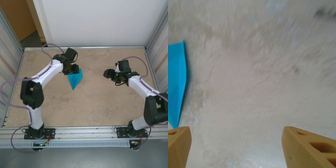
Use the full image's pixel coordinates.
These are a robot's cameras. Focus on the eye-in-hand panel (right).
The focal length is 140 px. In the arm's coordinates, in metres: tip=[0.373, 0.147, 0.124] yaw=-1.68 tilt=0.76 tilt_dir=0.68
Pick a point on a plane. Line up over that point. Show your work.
Plane: at (169, 84)
Where the gripper would land: (283, 110)
Error right in the image: about -0.241 m
Error up in the image: about 0.039 m
Image right, in the arm's axes = (cos(yaw), sin(yaw)) = (cos(-1.68), sin(-1.68)) = (-0.109, -0.994)
Image up, in the arm's axes = (-sin(yaw), cos(yaw)) = (0.994, -0.109)
Move = error right * image right + error up * image up = -0.241 * (-0.109, -0.994) + 0.039 * (0.994, -0.109) = (0.065, 0.235) m
Goal = tip + move = (0.373, 0.147) + (0.065, 0.235) = (0.438, 0.382) m
Distance to move = sqrt(0.065^2 + 0.235^2) = 0.244 m
Lined up before the move (within 0.02 m)? 0.244 >= 0.02, so no
